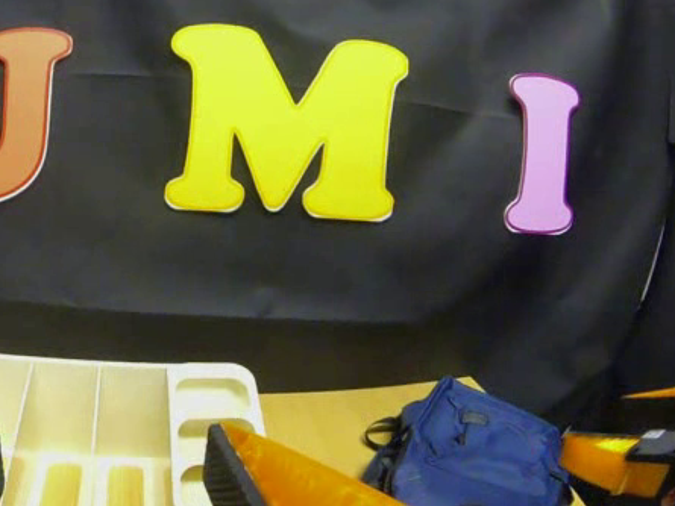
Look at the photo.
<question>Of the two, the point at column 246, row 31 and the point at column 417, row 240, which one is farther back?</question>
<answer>the point at column 417, row 240</answer>
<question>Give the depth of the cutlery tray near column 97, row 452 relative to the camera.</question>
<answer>roughly 505 mm</answer>
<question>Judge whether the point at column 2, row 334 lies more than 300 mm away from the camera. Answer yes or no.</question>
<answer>yes</answer>
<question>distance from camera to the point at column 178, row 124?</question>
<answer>roughly 552 mm</answer>
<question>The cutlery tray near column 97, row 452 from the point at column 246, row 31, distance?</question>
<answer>roughly 642 mm</answer>
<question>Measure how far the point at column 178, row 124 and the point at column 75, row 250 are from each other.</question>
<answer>roughly 230 mm</answer>
